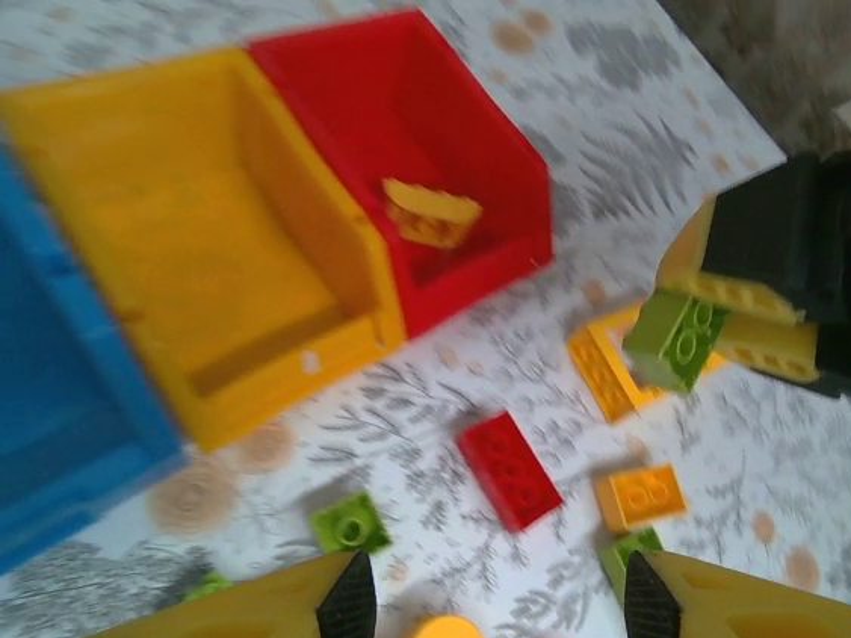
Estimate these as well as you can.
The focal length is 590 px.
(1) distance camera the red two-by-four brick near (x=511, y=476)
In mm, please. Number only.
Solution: 333
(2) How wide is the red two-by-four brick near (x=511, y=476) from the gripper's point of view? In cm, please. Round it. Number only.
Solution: 4
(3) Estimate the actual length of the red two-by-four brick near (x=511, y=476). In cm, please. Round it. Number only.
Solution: 6
